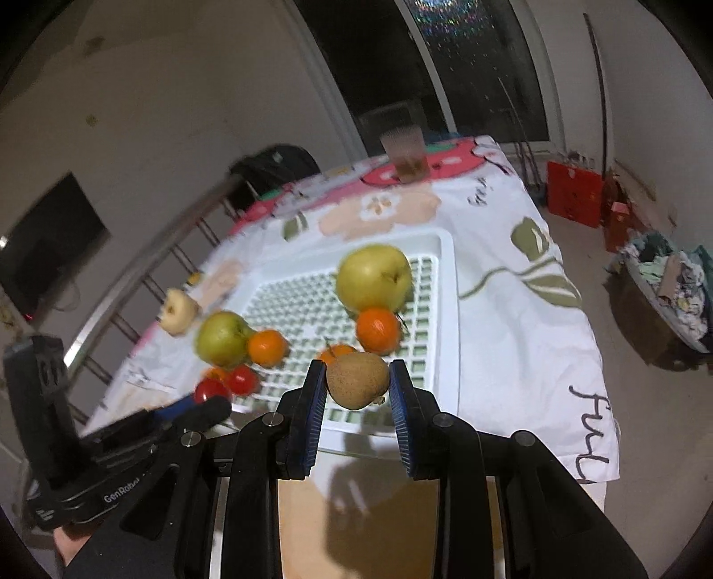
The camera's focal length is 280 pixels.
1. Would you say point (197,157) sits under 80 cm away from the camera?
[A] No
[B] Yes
[A] No
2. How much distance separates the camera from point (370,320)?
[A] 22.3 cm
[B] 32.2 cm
[A] 22.3 cm
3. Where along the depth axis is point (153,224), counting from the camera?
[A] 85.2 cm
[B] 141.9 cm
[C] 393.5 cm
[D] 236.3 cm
[B] 141.9 cm
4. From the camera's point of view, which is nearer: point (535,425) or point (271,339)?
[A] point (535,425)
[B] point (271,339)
[A] point (535,425)
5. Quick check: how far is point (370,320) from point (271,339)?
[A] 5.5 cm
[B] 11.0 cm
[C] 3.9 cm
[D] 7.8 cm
[B] 11.0 cm
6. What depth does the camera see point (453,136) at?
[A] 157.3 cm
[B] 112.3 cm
[A] 157.3 cm
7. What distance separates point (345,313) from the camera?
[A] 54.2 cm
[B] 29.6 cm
[B] 29.6 cm
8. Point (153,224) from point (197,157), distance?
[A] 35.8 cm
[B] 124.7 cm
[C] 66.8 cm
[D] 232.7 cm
[C] 66.8 cm
